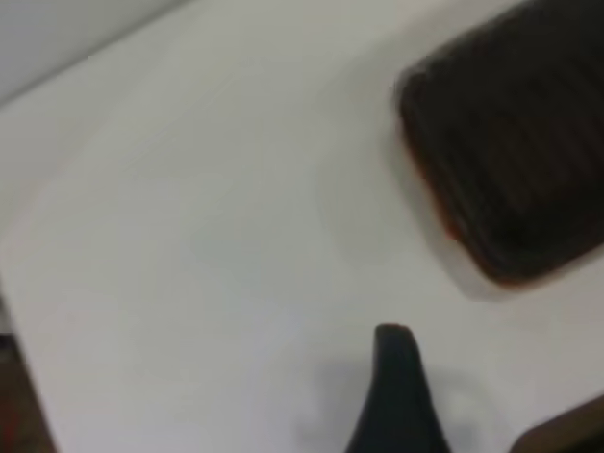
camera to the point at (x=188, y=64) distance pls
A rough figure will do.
I'd say 27 inches.

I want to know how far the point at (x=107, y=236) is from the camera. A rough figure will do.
Close to 26 inches.

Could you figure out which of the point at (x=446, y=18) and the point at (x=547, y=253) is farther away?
It would be the point at (x=446, y=18).

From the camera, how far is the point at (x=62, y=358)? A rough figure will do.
I'd estimate 26 inches.

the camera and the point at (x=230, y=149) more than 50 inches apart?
No

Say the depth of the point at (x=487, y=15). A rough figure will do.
About 26 inches.

